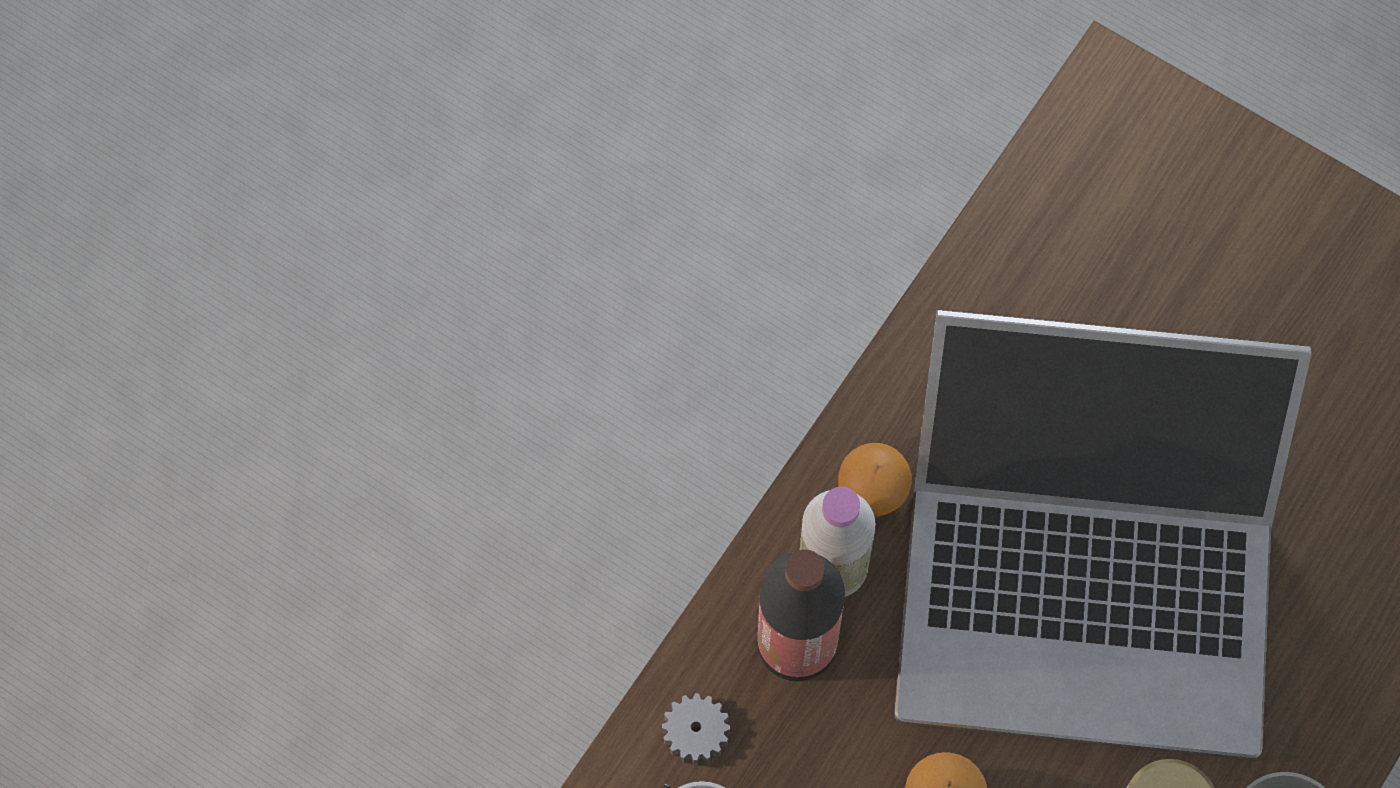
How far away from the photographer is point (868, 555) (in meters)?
2.396

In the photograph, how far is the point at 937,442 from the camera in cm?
244.7

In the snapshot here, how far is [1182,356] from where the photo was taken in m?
2.368

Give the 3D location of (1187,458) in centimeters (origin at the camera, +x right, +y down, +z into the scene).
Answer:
(40.9, 5.4, 243.2)

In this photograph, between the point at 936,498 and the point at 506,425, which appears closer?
the point at 936,498

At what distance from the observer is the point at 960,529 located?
8.099 feet

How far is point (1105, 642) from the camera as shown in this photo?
2.434 metres

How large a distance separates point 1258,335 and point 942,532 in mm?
339

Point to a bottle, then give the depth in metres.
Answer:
(840,533), 2.335 metres

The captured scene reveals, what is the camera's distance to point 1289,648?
2.444 meters

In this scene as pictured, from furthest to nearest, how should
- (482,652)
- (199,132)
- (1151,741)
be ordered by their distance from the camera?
1. (199,132)
2. (482,652)
3. (1151,741)

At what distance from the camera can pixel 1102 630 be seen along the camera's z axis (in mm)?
2437

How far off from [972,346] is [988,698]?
295 millimetres

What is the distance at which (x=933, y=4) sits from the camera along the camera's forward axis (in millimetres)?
3382

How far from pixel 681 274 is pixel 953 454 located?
0.863m

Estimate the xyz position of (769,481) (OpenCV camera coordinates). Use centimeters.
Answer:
(7.6, 9.6, 317.6)

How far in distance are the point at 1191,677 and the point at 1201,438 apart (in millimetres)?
200
